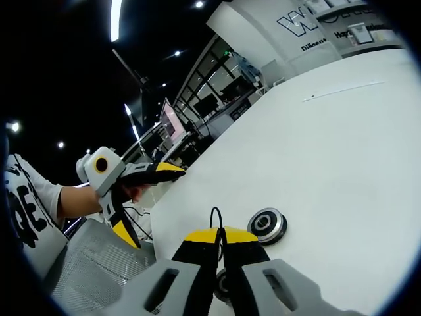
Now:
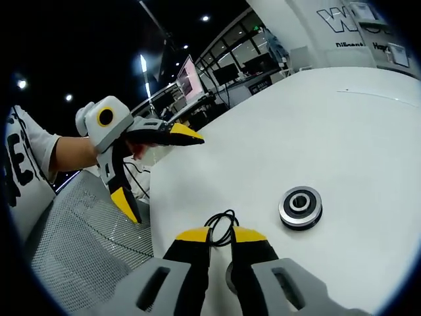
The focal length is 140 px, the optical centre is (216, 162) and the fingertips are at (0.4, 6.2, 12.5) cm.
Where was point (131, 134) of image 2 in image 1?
[125, 179]
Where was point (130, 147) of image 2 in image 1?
[127, 191]
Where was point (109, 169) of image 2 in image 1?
[110, 209]
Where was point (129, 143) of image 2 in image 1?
[125, 187]
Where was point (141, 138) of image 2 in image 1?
[134, 181]
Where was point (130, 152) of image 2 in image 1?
[128, 196]
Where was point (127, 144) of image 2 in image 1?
[124, 189]
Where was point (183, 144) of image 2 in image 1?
[170, 179]
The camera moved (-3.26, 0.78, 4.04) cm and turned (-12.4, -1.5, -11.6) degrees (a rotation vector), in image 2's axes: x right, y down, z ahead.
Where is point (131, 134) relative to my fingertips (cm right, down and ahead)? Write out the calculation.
In image 1: (125, 179)
Lens distortion: too large to triangulate
Estimated depth ≈ 18.9 cm
Right of the camera ≈ -13.6 cm
Down from the camera ≈ -4.4 cm
Offset = (right, down, depth) − fingertips = (-13.6, -4.4, 18.9) − (0.4, 6.2, 12.5) = (-14.0, -10.6, 6.4) cm
Would the fingertips close on that exact spot? no
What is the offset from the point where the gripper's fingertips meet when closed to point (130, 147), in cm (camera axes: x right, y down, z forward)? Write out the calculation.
In image 1: (127, 191)
Lens distortion: too large to triangulate
Estimated depth ≈ 21.7 cm
Right of the camera ≈ -15.6 cm
Down from the camera ≈ -2.7 cm
Offset = (right, down, depth) − fingertips = (-15.6, -2.7, 21.7) − (0.4, 6.2, 12.5) = (-16.0, -8.9, 9.2) cm
Would the fingertips close on that exact spot? no
